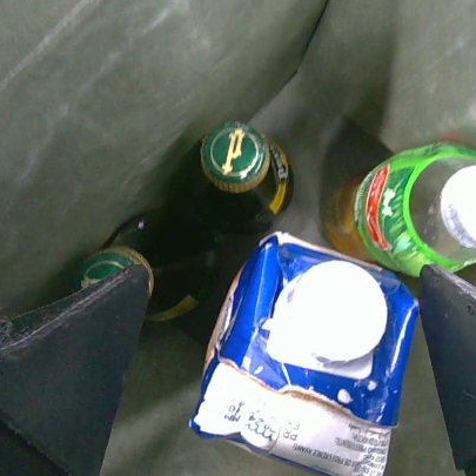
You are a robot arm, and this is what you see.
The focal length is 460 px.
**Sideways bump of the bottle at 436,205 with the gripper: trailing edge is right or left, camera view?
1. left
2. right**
1

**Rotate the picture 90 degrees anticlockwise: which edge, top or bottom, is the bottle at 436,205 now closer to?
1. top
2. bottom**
1

